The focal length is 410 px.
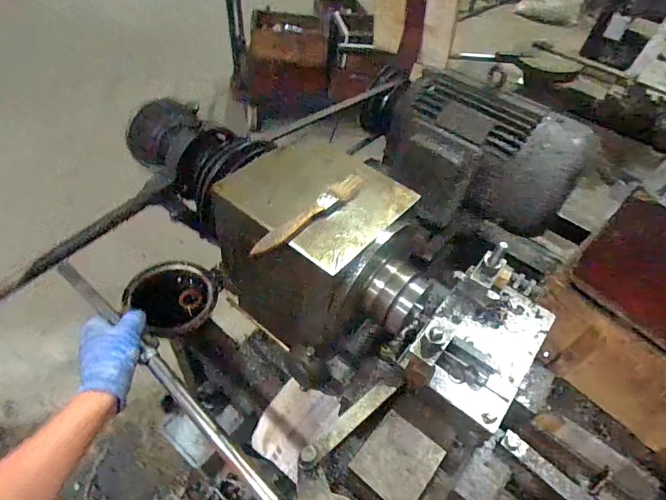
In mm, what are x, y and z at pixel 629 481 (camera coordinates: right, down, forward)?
(322, 251, 449)

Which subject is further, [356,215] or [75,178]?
[75,178]

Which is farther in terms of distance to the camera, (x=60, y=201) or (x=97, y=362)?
(x=60, y=201)

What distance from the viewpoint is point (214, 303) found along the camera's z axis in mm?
649

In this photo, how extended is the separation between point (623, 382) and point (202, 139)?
0.665 m

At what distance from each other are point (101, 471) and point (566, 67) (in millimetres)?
1688

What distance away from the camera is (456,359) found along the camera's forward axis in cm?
43.2

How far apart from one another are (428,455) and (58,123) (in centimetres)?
54.0

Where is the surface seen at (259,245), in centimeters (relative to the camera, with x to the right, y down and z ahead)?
(-6.9, -0.4, 38.8)

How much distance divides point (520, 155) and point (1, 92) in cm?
62.0

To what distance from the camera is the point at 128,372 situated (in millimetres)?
466

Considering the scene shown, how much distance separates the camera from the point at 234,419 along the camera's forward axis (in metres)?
0.629

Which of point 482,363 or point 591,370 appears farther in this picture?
point 591,370

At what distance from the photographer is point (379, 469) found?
0.401 metres

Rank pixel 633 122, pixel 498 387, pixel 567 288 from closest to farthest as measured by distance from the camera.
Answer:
1. pixel 498 387
2. pixel 567 288
3. pixel 633 122

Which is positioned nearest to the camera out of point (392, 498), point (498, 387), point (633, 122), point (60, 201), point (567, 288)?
point (392, 498)

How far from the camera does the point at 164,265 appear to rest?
66.0 cm

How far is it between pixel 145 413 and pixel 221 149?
3.373ft

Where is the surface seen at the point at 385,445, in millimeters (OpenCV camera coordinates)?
(53, 197, 417)

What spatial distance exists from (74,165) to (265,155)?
0.815ft

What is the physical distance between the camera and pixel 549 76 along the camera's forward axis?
1133mm

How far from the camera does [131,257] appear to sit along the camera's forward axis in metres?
0.620

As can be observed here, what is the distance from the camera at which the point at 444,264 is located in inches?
27.53
